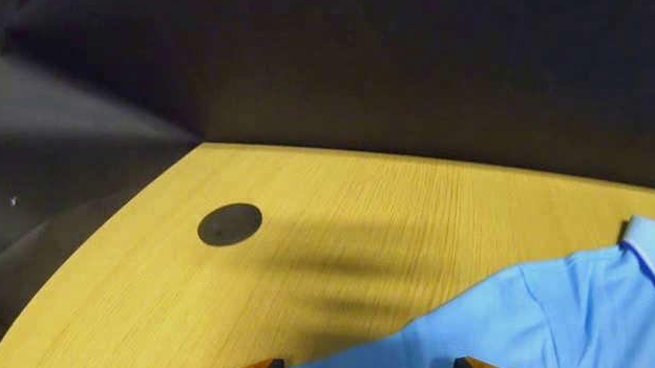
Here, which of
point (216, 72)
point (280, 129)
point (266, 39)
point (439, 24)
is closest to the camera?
point (439, 24)

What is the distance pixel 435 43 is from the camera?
18.8 cm

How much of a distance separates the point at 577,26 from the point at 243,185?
0.912 ft

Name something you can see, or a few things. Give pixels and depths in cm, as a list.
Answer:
- shirt (593, 332): 11.4 cm

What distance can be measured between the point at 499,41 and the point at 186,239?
255mm

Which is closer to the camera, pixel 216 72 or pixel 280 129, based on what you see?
pixel 216 72

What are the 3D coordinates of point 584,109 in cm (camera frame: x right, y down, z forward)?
(17.5, -6.5, 17.9)

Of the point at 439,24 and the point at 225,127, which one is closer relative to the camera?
the point at 439,24

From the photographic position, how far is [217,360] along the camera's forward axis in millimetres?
137

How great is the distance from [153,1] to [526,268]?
340mm

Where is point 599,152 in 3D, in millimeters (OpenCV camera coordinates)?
(208, -34, 197)

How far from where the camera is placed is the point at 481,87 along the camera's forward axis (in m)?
0.201

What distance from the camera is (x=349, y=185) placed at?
0.831 ft

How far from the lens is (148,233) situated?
9.19 inches

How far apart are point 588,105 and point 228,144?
1.087 feet

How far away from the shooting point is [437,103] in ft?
0.731

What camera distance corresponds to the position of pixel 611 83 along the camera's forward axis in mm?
156

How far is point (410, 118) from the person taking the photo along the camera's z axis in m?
0.241
